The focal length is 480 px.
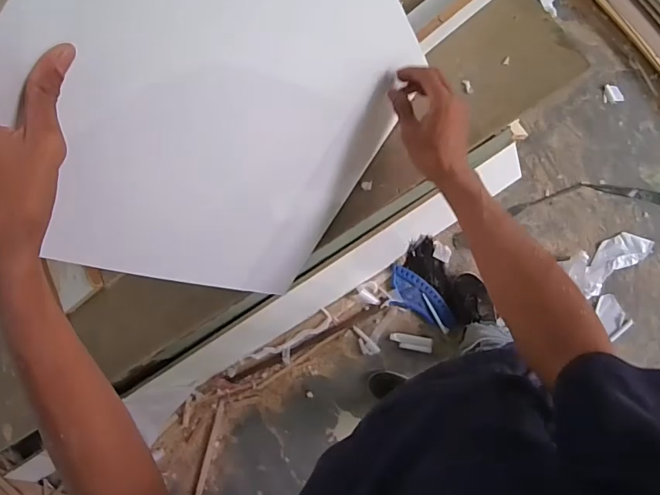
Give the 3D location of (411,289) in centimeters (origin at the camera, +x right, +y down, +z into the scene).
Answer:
(23.3, 12.2, 135.7)

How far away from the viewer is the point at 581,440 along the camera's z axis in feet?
0.91

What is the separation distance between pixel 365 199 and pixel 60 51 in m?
0.47

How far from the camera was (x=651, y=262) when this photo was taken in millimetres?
1168

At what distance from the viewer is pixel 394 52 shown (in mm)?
509

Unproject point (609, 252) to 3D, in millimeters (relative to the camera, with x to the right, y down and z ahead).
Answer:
(791, 30, 1197)

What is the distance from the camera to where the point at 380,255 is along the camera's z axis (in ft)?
4.45

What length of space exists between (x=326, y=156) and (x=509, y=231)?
216 millimetres

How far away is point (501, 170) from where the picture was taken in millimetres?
1243

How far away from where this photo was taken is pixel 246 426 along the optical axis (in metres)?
1.48

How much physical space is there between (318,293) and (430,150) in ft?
3.06

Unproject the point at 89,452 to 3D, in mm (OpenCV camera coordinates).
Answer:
(-161, 138, 267)

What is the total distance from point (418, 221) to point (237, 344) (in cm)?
65.1

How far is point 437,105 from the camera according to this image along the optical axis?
48.7cm

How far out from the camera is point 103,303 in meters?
0.74

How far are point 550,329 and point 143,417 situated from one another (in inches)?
57.13

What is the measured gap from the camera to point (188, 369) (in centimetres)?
143.4
